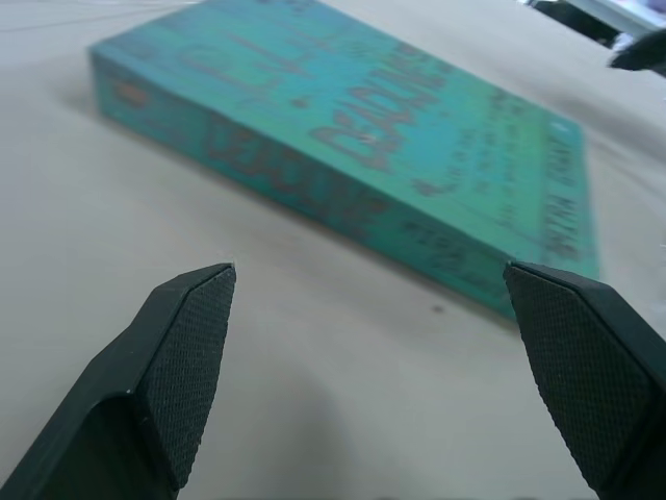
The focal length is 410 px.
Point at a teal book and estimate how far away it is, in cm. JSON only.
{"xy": [354, 136], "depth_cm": 17.1}
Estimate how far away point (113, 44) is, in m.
0.166
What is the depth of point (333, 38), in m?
0.243
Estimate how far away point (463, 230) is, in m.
0.152
